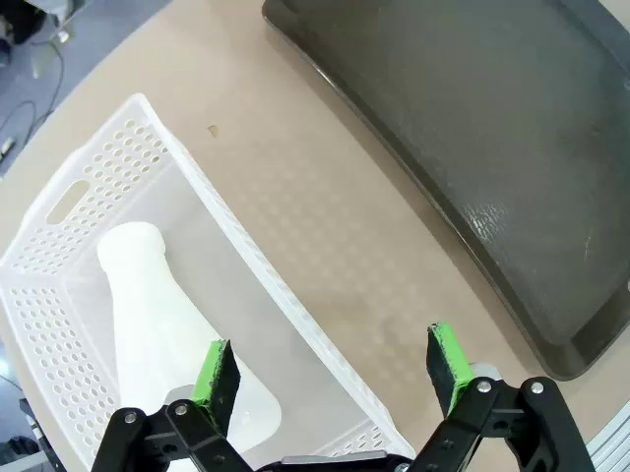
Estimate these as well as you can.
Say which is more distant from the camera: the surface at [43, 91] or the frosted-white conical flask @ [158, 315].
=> Looks like the surface at [43, 91].
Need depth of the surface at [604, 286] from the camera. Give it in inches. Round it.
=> Depth: 8 in.
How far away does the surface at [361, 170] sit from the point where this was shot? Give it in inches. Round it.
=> I'd estimate 10 in.
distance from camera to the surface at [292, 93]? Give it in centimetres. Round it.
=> The depth is 27 cm.
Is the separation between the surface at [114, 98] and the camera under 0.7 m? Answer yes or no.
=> Yes
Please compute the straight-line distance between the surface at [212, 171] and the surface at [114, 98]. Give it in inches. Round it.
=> I get 6 in.
